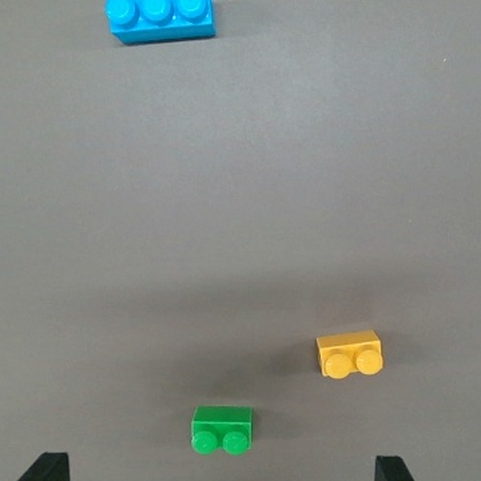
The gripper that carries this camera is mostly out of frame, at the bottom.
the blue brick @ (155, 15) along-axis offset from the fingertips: 31.5 centimetres
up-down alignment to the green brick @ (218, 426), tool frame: down: 13.5 centimetres
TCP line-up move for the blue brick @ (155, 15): left: 8.0 centimetres; up: 26.2 centimetres
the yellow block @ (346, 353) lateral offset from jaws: right: 10.1 centimetres
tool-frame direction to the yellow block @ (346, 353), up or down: down
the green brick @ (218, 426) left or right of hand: left
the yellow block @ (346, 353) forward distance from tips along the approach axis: 35.7 centimetres
